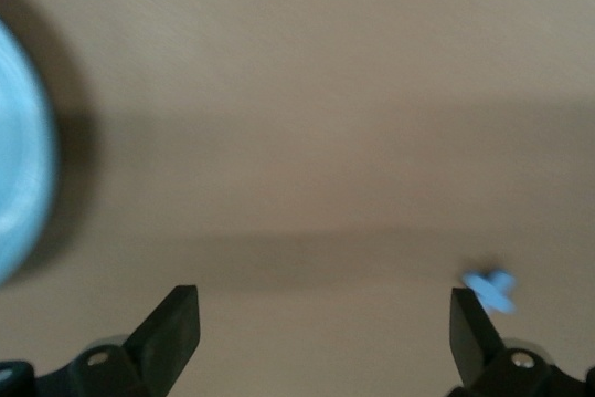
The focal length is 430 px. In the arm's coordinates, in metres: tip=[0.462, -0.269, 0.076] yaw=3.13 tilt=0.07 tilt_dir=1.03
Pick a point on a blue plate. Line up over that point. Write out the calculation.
Blue plate: at (24, 128)
Going straight down, the gripper lands at: (338, 236)
Offset right in the picture ≈ -0.174 m
Offset up in the picture ≈ 0.065 m
Picture right, in the arm's axes = (cos(yaw), sin(yaw)) = (cos(3.13), sin(3.13)) = (-1.000, 0.012)
Picture up, in the arm's axes = (-sin(yaw), cos(yaw)) = (-0.012, -1.000)
Move = offset right · picture right + offset up · picture up = -0.174 · (-1.000, 0.012) + 0.065 · (-0.012, -1.000) = (0.173, -0.067) m
Target = tip + move = (0.462, -0.269) + (0.173, -0.067) = (0.635, -0.336) m
Distance to move = √(0.173² + (-0.067)²) = 0.186 m
Lined up before the move (within 0.02 m)? 0.186 ≥ 0.02, so no
